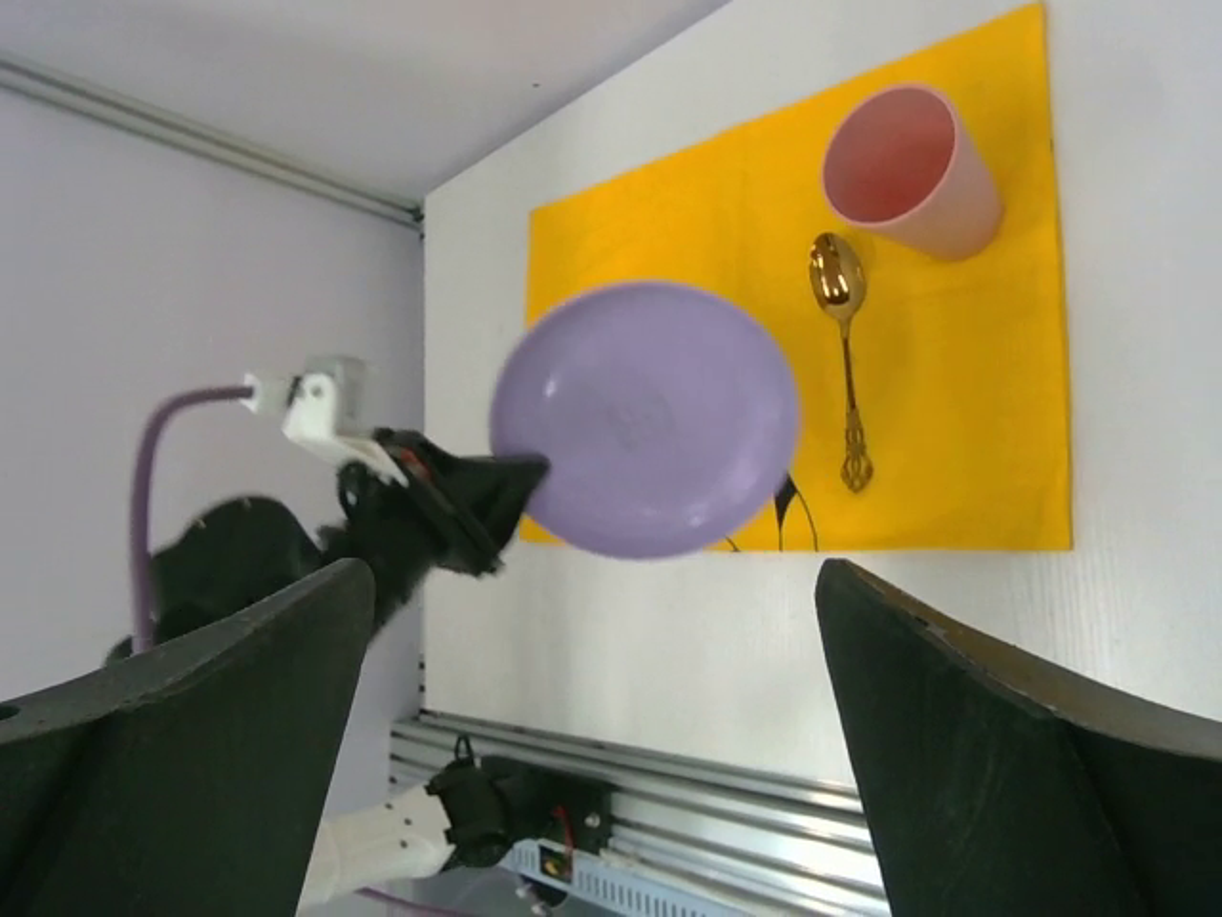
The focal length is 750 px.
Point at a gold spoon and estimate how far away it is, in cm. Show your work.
Location: (837, 277)
Edges: (830, 234), (869, 481)
Apparent span = √((869 - 830)² + (481 - 234)²) = 250 px
Physical span ≈ 19.5 cm
Depth = focal length · physical span / apparent span = 750 · 19.5 / 250 = 58.5 cm
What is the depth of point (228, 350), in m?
0.905
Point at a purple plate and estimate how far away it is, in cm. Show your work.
Location: (655, 396)
Edges: (491, 420), (797, 420)
Apparent span = 797 - 491 = 306 px
Physical span ≈ 19.8 cm
Depth = focal length · physical span / apparent span = 750 · 19.8 / 306 = 48.5 cm
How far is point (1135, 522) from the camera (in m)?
0.456
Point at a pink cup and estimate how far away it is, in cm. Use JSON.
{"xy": [905, 172], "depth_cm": 50.5}
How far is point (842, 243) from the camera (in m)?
0.582
